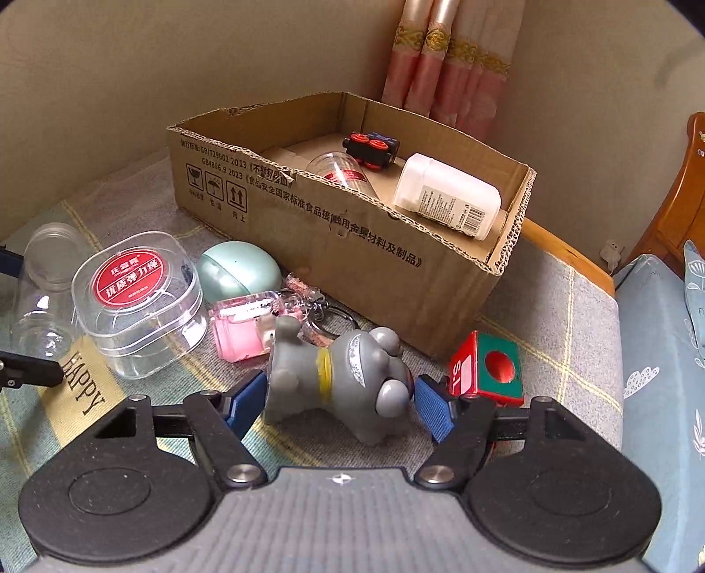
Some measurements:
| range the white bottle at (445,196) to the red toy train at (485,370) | 15.4 cm |
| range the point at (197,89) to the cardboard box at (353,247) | 35.6 cm |
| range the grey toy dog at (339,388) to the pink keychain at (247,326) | 6.7 cm |
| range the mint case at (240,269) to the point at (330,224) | 6.3 cm |
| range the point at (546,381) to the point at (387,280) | 14.3 cm |
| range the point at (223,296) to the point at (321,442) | 10.0 cm |
